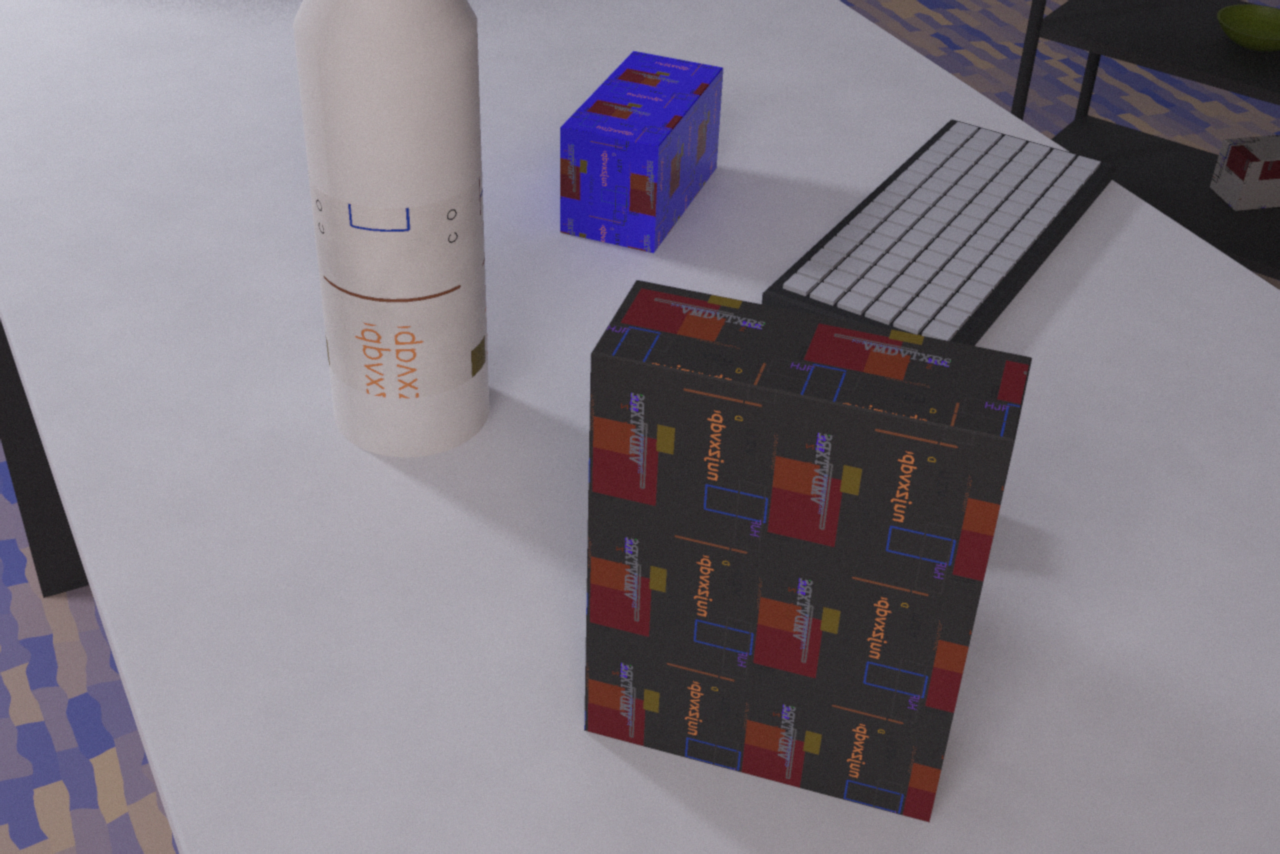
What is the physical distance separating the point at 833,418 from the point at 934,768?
0.177 metres

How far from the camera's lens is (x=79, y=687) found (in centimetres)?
170.7

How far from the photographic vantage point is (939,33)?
322.8 cm

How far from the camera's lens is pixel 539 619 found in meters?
0.761

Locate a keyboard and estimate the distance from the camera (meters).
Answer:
[946, 236], 1.038 meters

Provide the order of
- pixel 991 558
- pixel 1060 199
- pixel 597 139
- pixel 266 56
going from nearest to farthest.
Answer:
pixel 991 558
pixel 597 139
pixel 1060 199
pixel 266 56

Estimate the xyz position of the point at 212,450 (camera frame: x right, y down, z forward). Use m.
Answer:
(-0.235, 0.013, 0.858)

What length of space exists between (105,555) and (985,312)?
1.754 ft

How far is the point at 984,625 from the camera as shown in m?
0.768

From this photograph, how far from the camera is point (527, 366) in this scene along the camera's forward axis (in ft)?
3.058

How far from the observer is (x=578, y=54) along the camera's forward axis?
50.92 inches

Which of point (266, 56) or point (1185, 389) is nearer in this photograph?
point (1185, 389)

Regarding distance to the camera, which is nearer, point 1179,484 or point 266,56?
point 1179,484

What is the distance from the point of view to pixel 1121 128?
2.348 m

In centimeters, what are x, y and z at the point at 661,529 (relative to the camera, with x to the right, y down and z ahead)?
(0.9, 4.1, 62.0)

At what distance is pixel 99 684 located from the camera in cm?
171.2

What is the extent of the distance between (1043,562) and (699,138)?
0.416 m

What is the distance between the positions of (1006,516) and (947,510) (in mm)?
278
